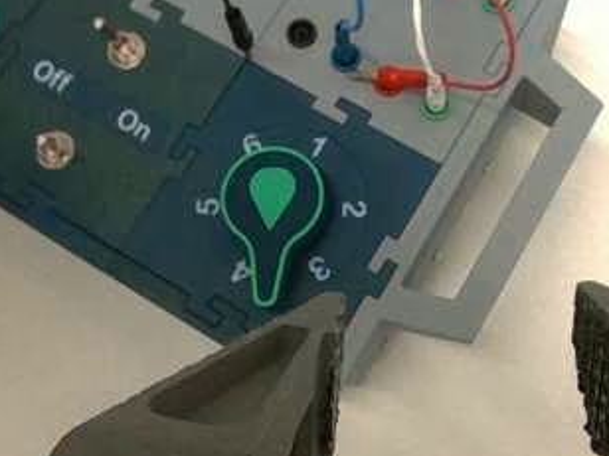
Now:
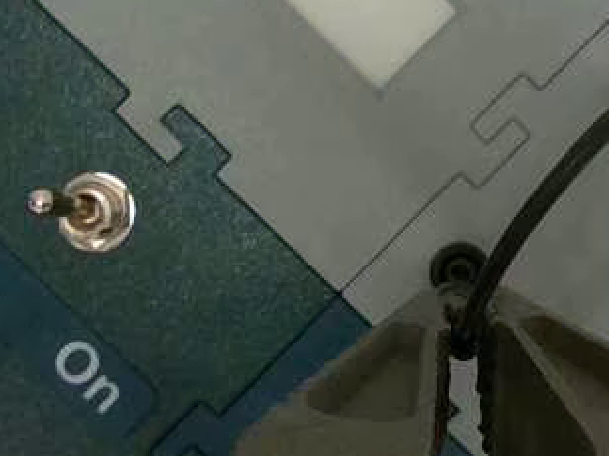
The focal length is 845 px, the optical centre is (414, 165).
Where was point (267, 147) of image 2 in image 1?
[200, 4]
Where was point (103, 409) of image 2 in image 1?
[144, 138]
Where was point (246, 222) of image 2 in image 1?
[196, 38]
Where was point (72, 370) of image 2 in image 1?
[126, 124]
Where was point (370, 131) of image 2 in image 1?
out of view
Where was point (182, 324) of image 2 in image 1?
[175, 90]
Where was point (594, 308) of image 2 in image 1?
[371, 35]
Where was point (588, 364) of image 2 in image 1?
on the gripper
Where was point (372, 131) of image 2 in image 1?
out of view
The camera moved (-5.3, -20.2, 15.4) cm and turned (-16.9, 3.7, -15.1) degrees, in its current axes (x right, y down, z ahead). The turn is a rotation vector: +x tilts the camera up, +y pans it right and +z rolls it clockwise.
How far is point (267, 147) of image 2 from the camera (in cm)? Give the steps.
In image 1: (200, 4)
Lens distortion: small
Without the rotation = (200, 4) rotated by (16.9, -3.7, 15.1) degrees = (204, -350)
Shift in y = -350 − 147 = -497 px
Pixels from centre = -350 − 165 = -515 px
Depth = (focal length × move down − pixels from centre × move ahead) ÷ shift = (845 × (-20.2) − (-515) × 15.4) ÷ (-497) = (-17069 − (-7931)) ÷ (-497) = -9138 ÷ (-497) = 18.4 cm
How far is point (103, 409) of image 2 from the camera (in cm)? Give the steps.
In image 1: (144, 138)
Lens distortion: small
Without the rotation = (144, 138) rotated by (16.9, -3.7, 15.1) degrees = (114, -209)
Shift in y = -209 − 409 = -618 px
Pixels from centre = -209 − 165 = -374 px
Depth = (focal length × move down − pixels from centre × move ahead) ÷ shift = (845 × (-20.2) − (-374) × 15.4) ÷ (-618) = (-17069 − (-5759.6)) ÷ (-618) = -11309.4 ÷ (-618) = 18.3 cm
